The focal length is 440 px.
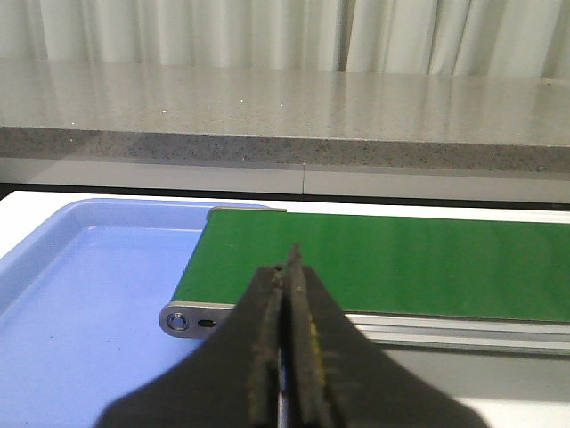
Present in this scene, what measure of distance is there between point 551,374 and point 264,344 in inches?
14.14

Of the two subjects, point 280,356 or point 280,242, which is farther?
point 280,242

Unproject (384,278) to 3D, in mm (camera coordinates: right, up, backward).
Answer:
(76, -65, -339)

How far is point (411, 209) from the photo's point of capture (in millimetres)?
617

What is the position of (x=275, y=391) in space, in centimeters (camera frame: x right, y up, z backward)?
(-0.2, -3.6, -7.9)

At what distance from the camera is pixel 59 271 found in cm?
44.7

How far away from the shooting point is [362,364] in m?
0.072

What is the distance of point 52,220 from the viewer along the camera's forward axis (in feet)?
1.596

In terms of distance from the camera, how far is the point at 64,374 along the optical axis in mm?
327

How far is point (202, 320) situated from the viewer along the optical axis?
30.3 centimetres

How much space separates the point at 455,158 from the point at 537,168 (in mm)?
113

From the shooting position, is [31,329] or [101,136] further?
[101,136]

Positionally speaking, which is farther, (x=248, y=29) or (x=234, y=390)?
(x=248, y=29)

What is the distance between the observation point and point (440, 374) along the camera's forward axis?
34.0 centimetres

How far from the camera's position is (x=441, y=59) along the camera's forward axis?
111.9 centimetres

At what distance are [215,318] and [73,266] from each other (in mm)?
231

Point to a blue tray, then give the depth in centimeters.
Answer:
[79,302], 40.2 centimeters

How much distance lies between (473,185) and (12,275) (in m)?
0.566
